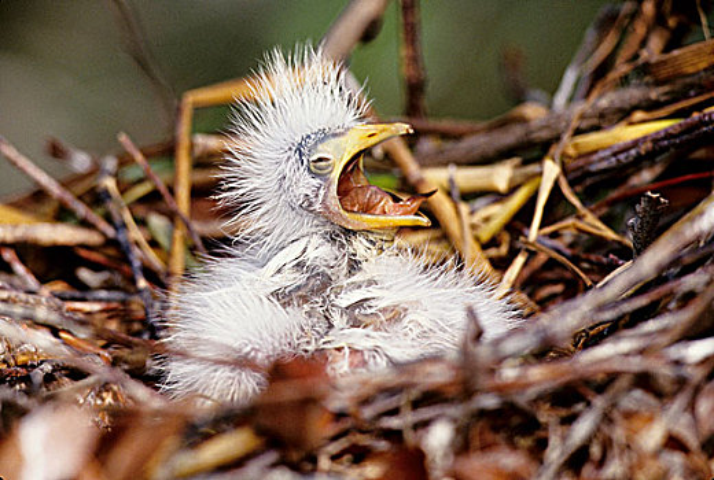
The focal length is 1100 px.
the twig at column 127, row 242 depth value: 332 mm
